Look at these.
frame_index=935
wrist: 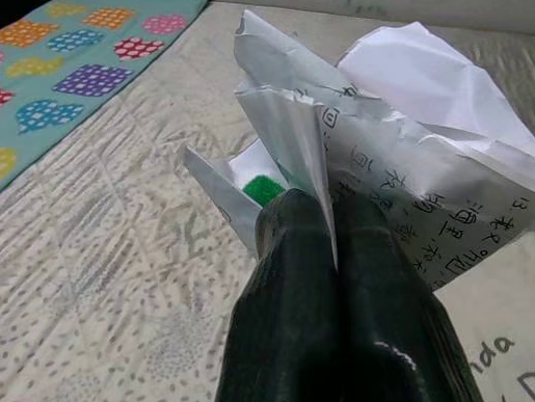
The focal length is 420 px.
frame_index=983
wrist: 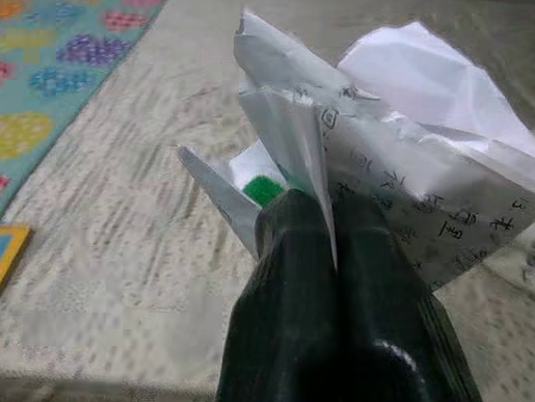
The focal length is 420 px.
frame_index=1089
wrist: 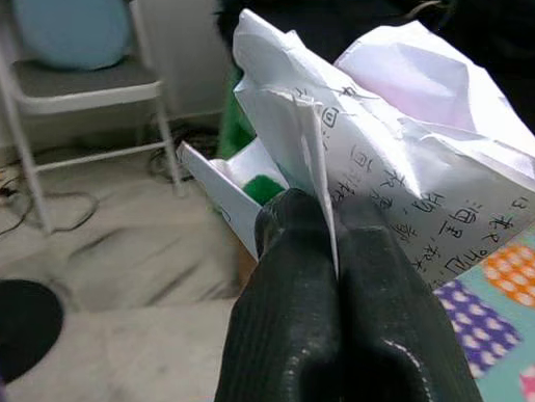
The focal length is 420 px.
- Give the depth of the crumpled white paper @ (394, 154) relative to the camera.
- Around 8.7 cm.
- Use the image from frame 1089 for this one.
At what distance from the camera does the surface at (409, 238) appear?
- Around 9.4 cm.
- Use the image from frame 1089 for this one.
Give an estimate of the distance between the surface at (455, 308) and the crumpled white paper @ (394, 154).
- Around 49.5 cm.
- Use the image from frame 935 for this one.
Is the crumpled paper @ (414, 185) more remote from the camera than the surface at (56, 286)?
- No.
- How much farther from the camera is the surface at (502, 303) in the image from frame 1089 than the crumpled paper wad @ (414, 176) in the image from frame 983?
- 44.4 cm.
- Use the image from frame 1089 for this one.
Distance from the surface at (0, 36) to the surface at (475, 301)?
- Around 131.1 cm.
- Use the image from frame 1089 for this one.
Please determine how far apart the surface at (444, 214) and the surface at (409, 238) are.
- Around 1.0 cm.
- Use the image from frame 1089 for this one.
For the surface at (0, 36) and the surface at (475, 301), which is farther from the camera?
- The surface at (0, 36).
